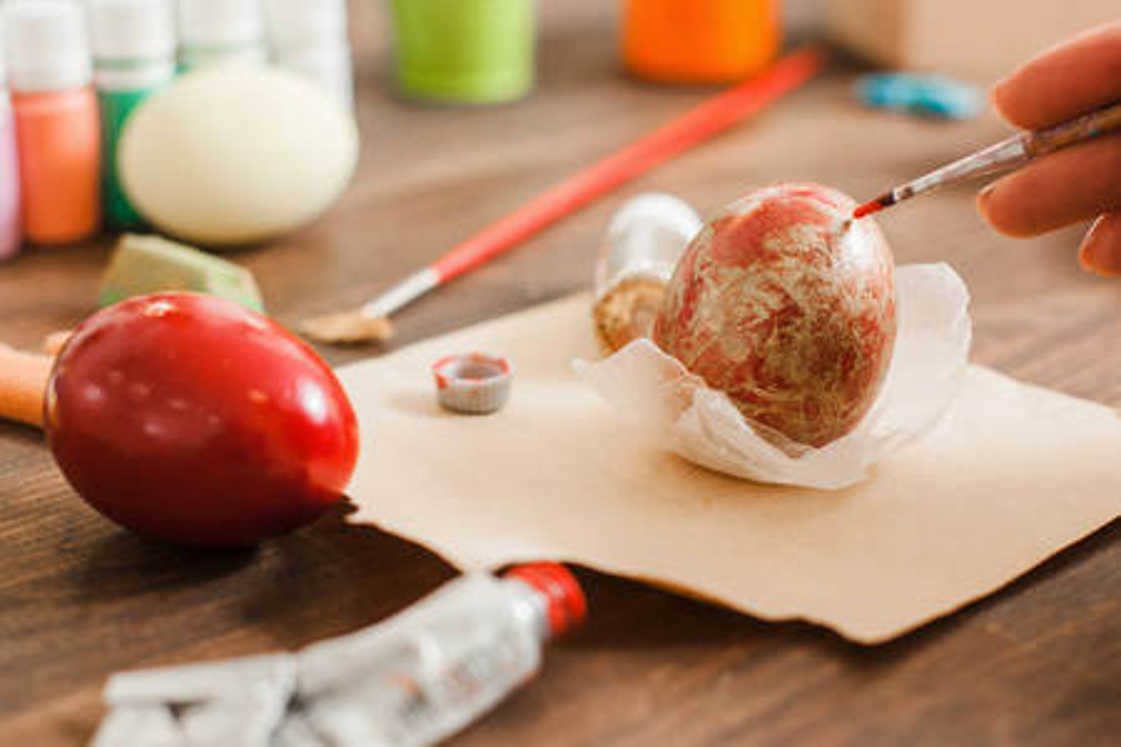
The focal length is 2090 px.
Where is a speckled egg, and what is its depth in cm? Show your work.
Pixel: (785, 310)
Opposite edges: (753, 192), (823, 444)
Span in pixels = √((823 − 753)² + (444 − 192)²) = 262 px
True span ≈ 5.0 cm
Depth = focal length × true span ÷ span in pixels = 2090 × 5.0 ÷ 262 = 39.9 cm
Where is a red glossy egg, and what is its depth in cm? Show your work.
Pixel: (198, 422)
Opposite edges: (51, 379), (354, 464)
Span in pixels = √((354 − 51)² + (464 − 379)²) = 315 px
True span ≈ 5.6 cm
Depth = focal length × true span ÷ span in pixels = 2090 × 5.6 ÷ 315 = 37.2 cm
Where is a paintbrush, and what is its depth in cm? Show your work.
Pixel: (574, 195)
Opposite edges: (320, 339), (823, 56)
Span in pixels = √((823 − 320)² + (339 − 56)²) = 577 px
True span ≈ 16.4 cm
Depth = focal length × true span ÷ span in pixels = 2090 × 16.4 ÷ 577 = 59.4 cm
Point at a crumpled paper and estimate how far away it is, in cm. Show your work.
Pixel: (775, 454)
Opposite edges: (636, 424), (965, 364)
Span in pixels = √((965 − 636)² + (424 − 364)²) = 334 px
True span ≈ 6.6 cm
Depth = focal length × true span ÷ span in pixels = 2090 × 6.6 ÷ 334 = 41.3 cm
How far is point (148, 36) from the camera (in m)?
0.540
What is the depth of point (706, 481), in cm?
41.3
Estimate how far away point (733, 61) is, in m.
0.717
